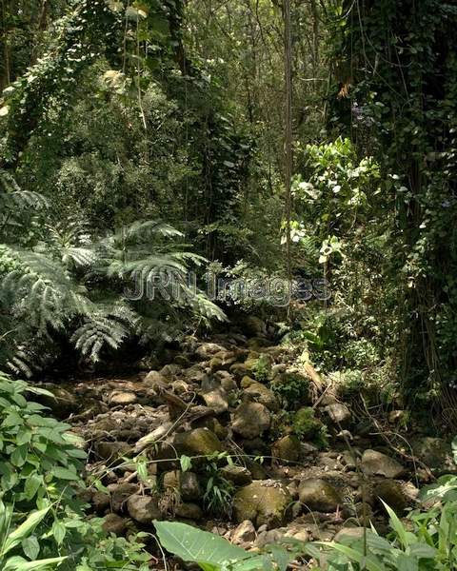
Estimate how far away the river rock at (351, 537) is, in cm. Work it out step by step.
Edges: (334, 536), (363, 535)
Physical size ~ 11.9 cm
Size in pixels = sqrt((363 - 334)**2 + (536 - 535)**2) = 29 px
Focal length ~ 610 px
Depth = focal length * physical size / size in pixels = 610 * 11.9 / 29 = 250.3 cm
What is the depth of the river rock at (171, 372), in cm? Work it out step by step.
Edges: (164, 378), (178, 365)
Physical size ~ 13.5 cm
Size in pixels = sqrt((178 - 164)**2 + (378 - 365)**2) = 19 px
Depth = focal length * physical size / size in pixels = 610 * 13.5 / 19 = 433.4 cm
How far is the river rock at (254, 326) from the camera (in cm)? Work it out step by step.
Edges: (244, 325), (266, 325)
Physical size ~ 18.7 cm
Size in pixels = 266 - 244 = 22 px
Depth = focal length * physical size / size in pixels = 610 * 18.7 / 22 = 518.5 cm
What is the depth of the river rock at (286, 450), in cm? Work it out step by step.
Edges: (271, 448), (301, 448)
Physical size ~ 16.7 cm
Size in pixels = 301 - 271 = 30 px
Depth = focal length * physical size / size in pixels = 610 * 16.7 / 30 = 339.6 cm
